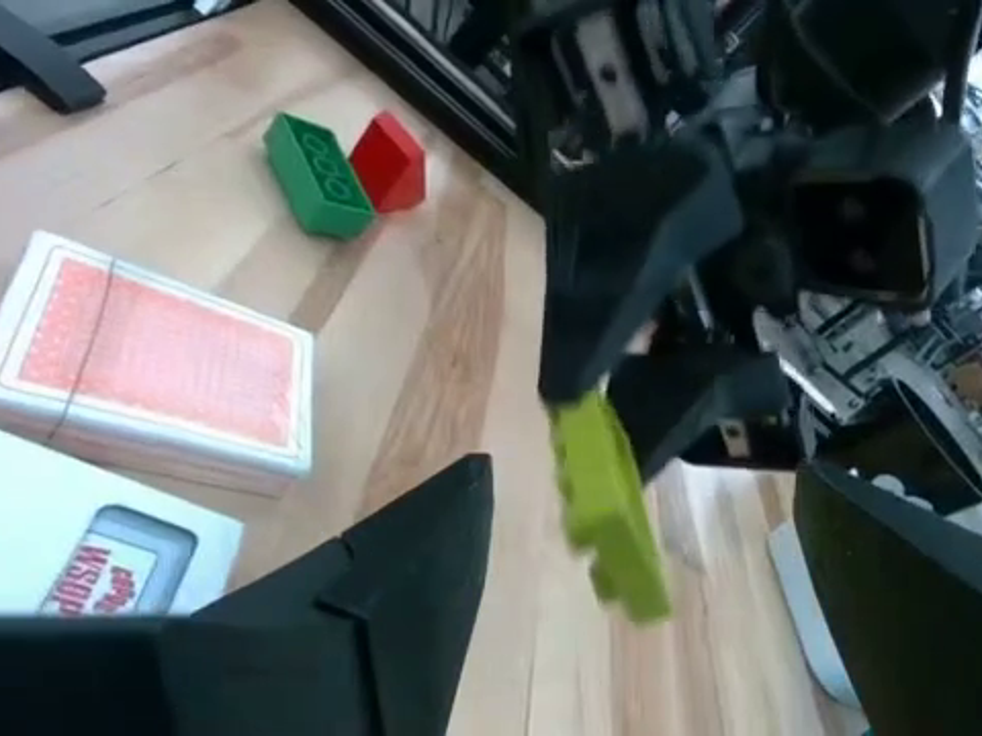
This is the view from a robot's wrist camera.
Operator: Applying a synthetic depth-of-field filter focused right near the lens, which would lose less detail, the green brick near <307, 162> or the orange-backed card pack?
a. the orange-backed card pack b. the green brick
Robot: a
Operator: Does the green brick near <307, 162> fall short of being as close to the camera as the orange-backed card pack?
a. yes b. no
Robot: a
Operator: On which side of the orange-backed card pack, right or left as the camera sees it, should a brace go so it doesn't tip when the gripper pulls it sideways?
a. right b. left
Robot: a
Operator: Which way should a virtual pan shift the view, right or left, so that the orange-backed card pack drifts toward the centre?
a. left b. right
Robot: a
